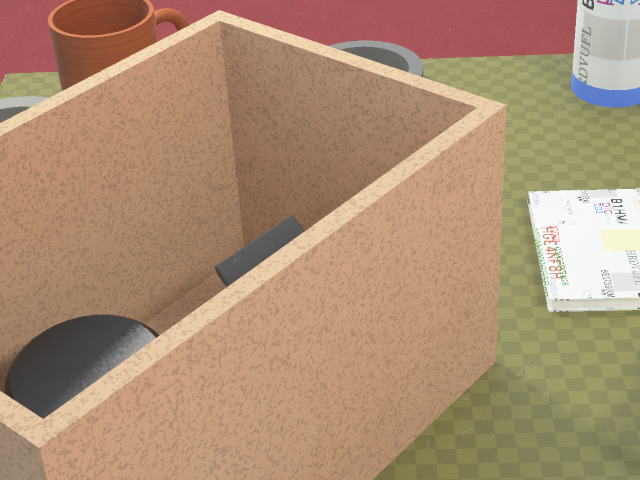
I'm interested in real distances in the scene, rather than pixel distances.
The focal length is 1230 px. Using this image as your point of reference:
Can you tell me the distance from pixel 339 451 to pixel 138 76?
235 millimetres

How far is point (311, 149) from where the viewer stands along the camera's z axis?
2.347 ft

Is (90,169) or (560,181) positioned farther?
(560,181)

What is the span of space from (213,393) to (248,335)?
1.10 inches

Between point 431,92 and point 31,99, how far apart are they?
385 mm

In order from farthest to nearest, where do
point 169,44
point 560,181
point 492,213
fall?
point 560,181, point 169,44, point 492,213

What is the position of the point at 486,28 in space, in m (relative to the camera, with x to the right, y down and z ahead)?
(0.351, -0.445, 2.591)

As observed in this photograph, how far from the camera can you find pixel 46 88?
3.350 ft

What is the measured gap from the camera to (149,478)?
492 millimetres

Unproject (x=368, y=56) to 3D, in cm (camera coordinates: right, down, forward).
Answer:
(4.0, -15.0, 100.5)

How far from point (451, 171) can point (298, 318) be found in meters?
0.116

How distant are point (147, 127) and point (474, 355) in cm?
22.5

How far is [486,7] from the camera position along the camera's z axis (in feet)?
8.774

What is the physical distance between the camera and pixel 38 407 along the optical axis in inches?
23.74

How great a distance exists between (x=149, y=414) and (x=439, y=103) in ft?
0.797

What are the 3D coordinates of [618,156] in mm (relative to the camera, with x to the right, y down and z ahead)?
(216, -60, 889)

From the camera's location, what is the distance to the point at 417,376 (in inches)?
25.34

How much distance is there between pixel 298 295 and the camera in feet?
1.738

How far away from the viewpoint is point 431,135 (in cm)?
64.6

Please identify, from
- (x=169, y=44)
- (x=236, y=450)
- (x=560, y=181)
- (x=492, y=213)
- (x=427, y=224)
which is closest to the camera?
(x=236, y=450)

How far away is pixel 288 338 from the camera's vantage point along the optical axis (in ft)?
1.757
